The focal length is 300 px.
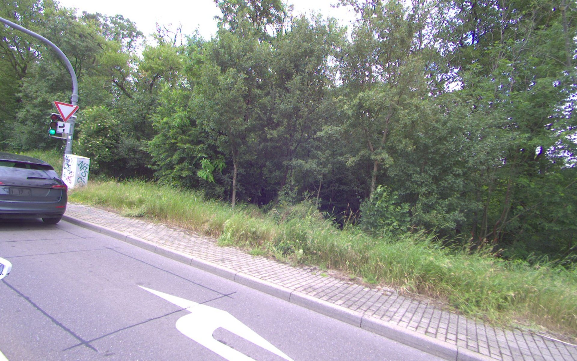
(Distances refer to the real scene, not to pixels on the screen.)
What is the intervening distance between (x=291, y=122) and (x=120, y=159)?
12.4 m

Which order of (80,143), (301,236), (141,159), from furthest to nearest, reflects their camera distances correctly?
(141,159) > (80,143) > (301,236)

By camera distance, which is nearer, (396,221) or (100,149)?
(396,221)

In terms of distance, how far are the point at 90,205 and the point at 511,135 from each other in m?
13.0

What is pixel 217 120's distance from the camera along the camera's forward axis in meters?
11.7

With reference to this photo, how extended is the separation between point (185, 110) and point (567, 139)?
14999 millimetres

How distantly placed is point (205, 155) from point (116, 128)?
7.41m

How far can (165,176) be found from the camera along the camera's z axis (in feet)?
50.4

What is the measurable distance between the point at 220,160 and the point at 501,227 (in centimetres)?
1287

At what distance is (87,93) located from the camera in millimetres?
17148

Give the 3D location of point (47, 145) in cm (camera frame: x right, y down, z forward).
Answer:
(-1735, -296, 2119)

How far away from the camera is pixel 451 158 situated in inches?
343

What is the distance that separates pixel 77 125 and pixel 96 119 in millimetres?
3053

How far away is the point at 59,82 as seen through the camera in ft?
59.4

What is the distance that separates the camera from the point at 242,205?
1232cm

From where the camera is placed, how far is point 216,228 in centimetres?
701

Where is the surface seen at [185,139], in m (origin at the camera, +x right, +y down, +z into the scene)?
(-4.74, -2.16, 13.49)

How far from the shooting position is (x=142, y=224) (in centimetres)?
761

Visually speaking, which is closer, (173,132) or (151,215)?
(151,215)

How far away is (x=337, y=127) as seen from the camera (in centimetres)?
1017

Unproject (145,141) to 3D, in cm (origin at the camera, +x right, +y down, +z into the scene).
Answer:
(-766, -240, 1572)

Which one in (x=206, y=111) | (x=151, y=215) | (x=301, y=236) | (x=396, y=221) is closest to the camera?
(x=301, y=236)

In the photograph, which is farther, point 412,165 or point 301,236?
point 412,165
